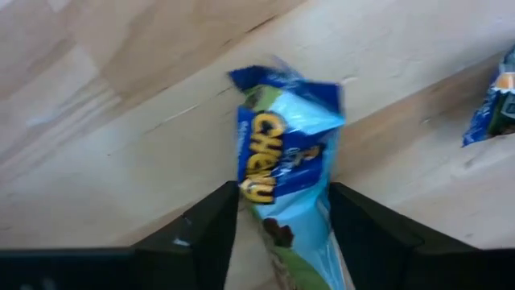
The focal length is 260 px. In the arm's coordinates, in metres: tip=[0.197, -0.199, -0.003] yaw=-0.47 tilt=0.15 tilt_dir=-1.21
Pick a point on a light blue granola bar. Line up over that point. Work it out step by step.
Light blue granola bar: at (286, 164)
Going straight down, the gripper lands at: (283, 193)
Error right in the picture ~ -0.004 m
Error up in the picture ~ 0.023 m
Picture right, in the arm's axes = (cos(yaw), sin(yaw)) = (cos(-0.47), sin(-0.47)) = (0.892, -0.453)
Picture up, in the arm's axes = (-sin(yaw), cos(yaw)) = (0.453, 0.892)
Move = error right * picture right + error up * picture up = -0.004 * (0.892, -0.453) + 0.023 * (0.453, 0.892) = (0.007, 0.022) m
Goal = tip + move = (0.197, -0.199) + (0.007, 0.022) = (0.204, -0.177) m
Distance to move = sqrt(0.007**2 + 0.022**2) = 0.023 m
Lined up to begin with (within 0.02 m)? 0.023 >= 0.02, so no
